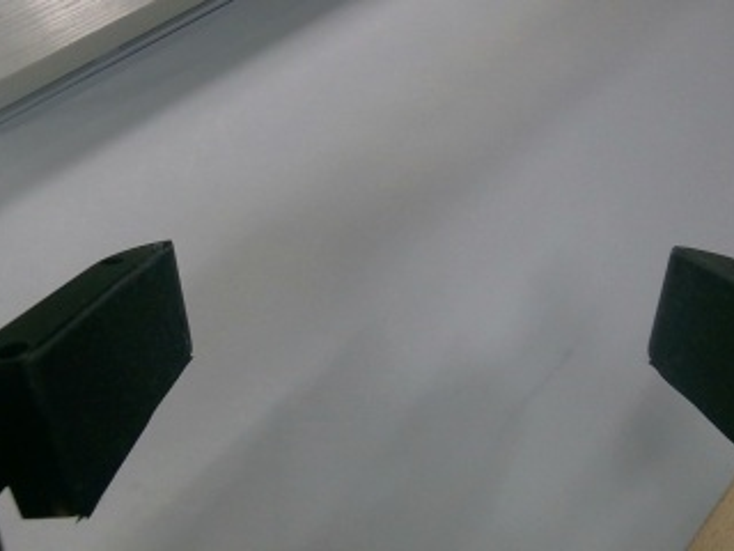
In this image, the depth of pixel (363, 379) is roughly 131 millimeters.
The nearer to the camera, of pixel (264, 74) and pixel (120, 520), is pixel (120, 520).
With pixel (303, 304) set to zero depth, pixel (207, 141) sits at 38 millimeters.
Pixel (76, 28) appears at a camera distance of 198 millimeters.
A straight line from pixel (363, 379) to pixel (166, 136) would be 120 millimeters long.
